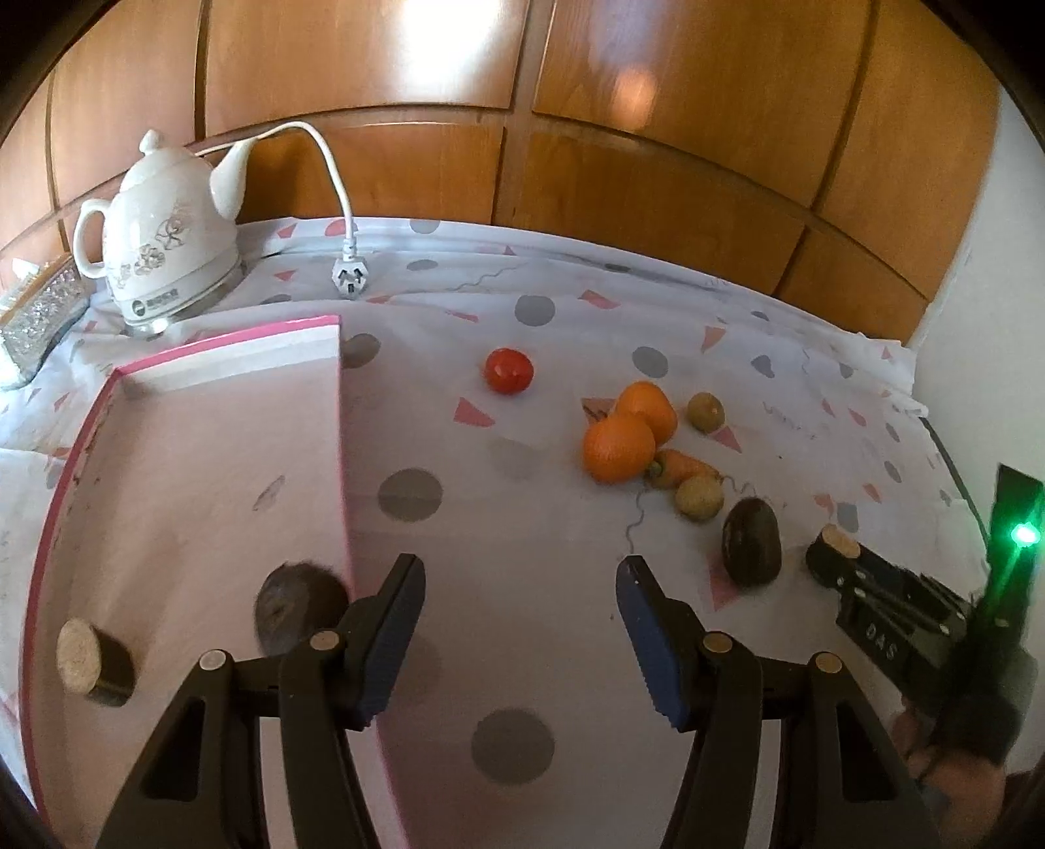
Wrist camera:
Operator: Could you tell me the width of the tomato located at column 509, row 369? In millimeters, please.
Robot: 29mm.
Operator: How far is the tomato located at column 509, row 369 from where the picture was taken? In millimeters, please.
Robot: 230mm.
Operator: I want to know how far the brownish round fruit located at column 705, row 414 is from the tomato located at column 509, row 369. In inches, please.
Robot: 5.3in.
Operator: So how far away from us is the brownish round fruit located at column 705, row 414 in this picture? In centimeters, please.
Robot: 25.0cm.
